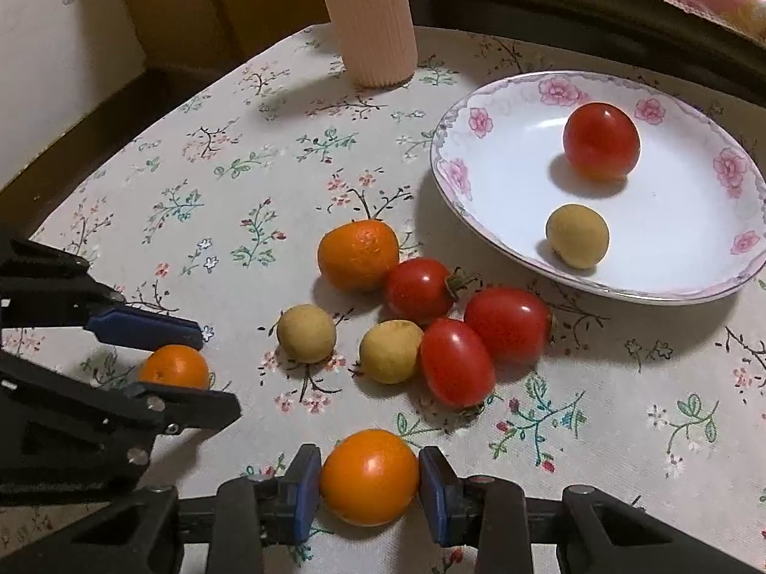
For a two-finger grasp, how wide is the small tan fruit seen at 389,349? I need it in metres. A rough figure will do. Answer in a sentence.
The width of the small tan fruit seen at 389,349 is 0.02 metres.
